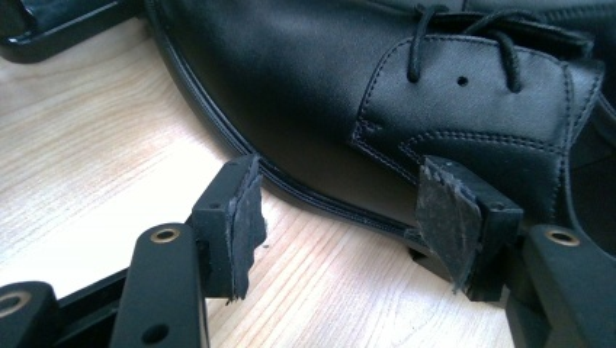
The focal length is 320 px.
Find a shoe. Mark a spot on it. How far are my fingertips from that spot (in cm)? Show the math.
Where the fingertips would meet: at (336, 179), depth ≈ 11.2 cm
Shoe: at (343, 87), depth ≈ 12.5 cm
Ahead = object depth − fingertip depth = 12.5 − 11.2 = 1.3 cm
Right of the fingertips ≈ 0.4 cm
Down from the fingertips ≈ -3.6 cm
Straight-line distance = √(ahead² + right² + down²) = √(1.3² + 0.4² + (-3.6)²) = 3.8 cm
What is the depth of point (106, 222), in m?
0.140
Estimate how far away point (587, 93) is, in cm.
9.6
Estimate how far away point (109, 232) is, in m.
0.139
